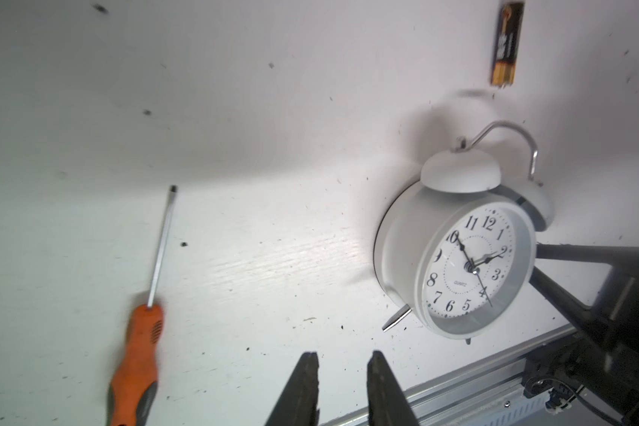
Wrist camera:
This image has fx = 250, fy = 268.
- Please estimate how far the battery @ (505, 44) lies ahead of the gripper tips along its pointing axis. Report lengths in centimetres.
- Estimated 15.5 cm.
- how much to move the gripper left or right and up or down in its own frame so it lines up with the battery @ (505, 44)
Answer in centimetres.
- It's 11.8 cm right and 11.1 cm up in the gripper's frame.
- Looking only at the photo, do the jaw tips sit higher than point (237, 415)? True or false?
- True.
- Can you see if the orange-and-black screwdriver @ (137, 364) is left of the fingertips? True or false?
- True.
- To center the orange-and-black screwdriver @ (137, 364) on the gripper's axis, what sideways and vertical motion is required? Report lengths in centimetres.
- It's 12.8 cm left and 5.8 cm down.
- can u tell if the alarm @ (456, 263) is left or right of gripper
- Hmm, right.
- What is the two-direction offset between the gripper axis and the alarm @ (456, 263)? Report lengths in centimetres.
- In the gripper frame, pointing the fingers straight at the alarm @ (456, 263) calls for a shift of 8.8 cm right and 3.0 cm down.
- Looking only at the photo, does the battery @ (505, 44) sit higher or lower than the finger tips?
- In the photo, the battery @ (505, 44) appears higher than the finger tips.
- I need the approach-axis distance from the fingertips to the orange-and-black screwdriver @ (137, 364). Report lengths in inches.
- 1.6 in.
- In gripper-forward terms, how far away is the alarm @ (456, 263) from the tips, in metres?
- That'd be 0.100 m.
